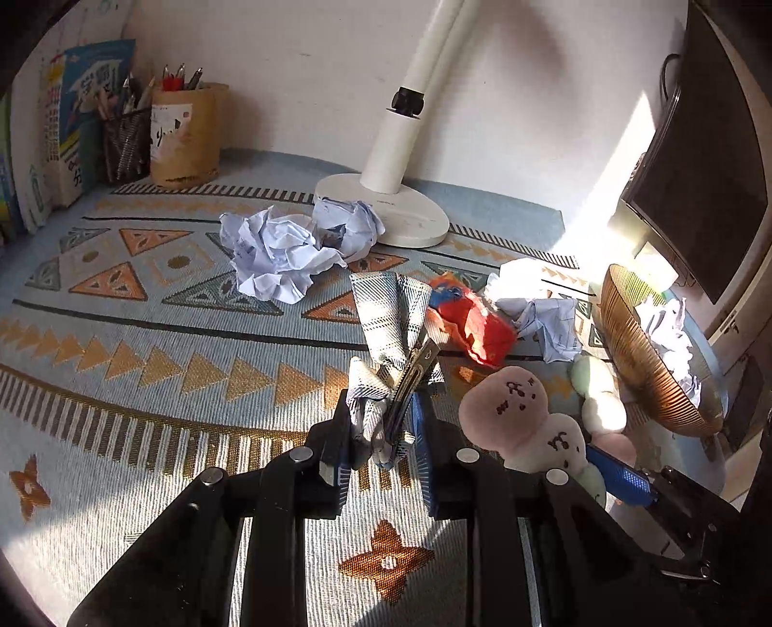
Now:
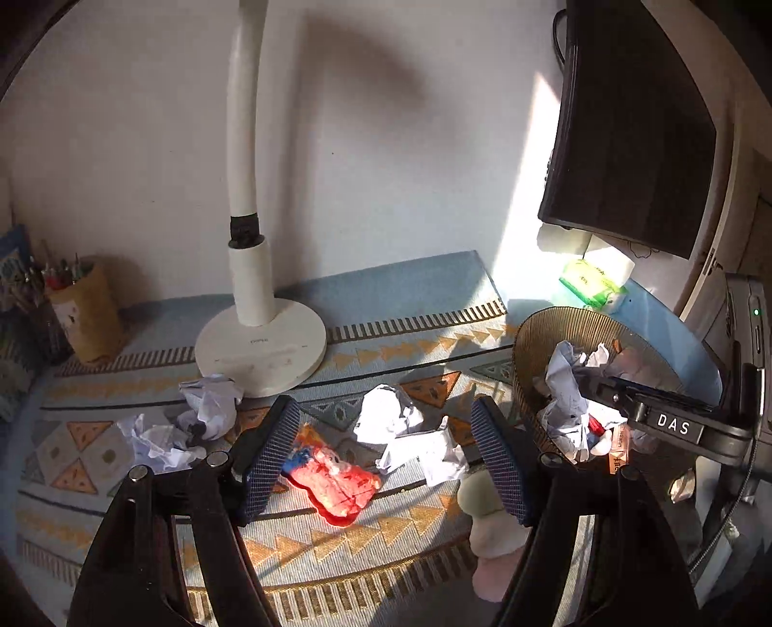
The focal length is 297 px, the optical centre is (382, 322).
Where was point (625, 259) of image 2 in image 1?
[670, 270]
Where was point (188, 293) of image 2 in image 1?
[301, 153]
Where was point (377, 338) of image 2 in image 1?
[483, 242]
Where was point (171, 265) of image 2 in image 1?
[296, 119]
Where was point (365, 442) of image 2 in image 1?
hidden
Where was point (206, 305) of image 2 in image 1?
[318, 167]
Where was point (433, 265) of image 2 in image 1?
[526, 208]
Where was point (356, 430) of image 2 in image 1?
[489, 294]
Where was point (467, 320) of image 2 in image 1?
[549, 260]
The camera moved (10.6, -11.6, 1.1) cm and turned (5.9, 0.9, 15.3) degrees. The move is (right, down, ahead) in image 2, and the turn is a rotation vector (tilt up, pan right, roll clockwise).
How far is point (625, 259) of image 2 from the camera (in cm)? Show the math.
Match in image 1: (670, 270)
Lens distortion: too large to triangulate
Depth ~ 44.4 cm
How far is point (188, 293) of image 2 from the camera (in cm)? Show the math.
Match in image 1: (301, 153)
Lens distortion: too large to triangulate
Depth ~ 35.5 cm
